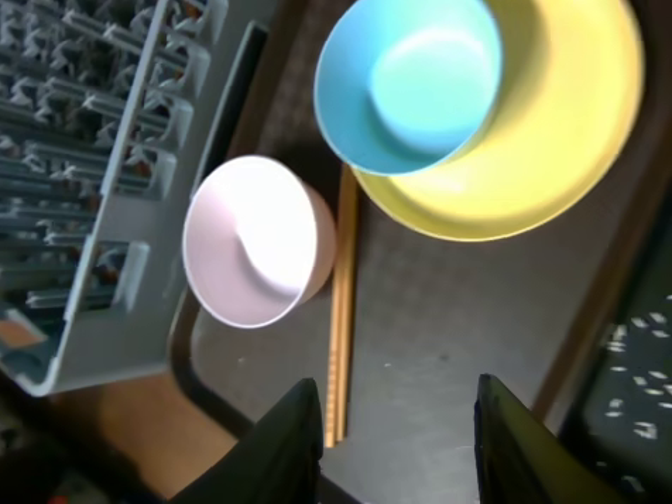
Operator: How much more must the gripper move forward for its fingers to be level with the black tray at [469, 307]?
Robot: ~0.19 m
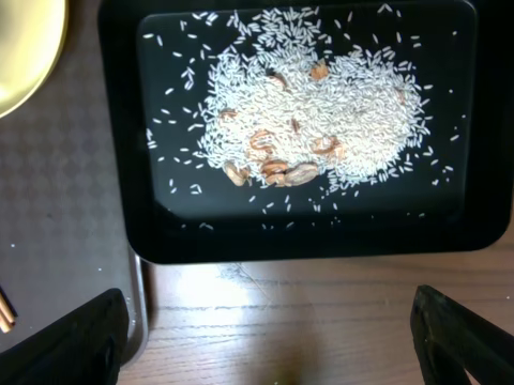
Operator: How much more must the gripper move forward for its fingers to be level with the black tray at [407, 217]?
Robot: ~0.18 m
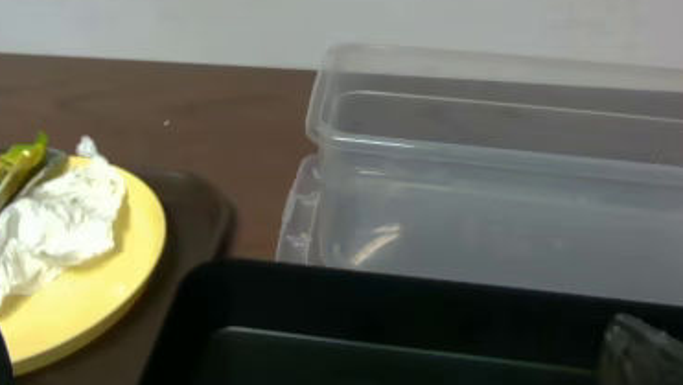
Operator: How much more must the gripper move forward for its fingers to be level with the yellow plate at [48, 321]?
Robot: ~0.17 m
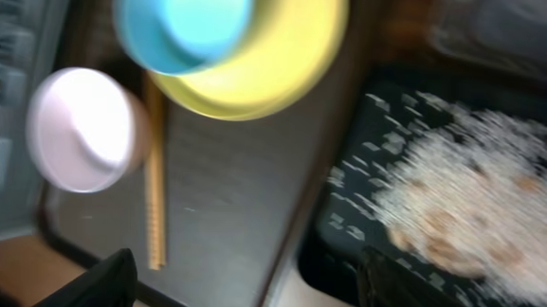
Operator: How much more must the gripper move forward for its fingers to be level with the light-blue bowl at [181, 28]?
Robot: ~0.26 m
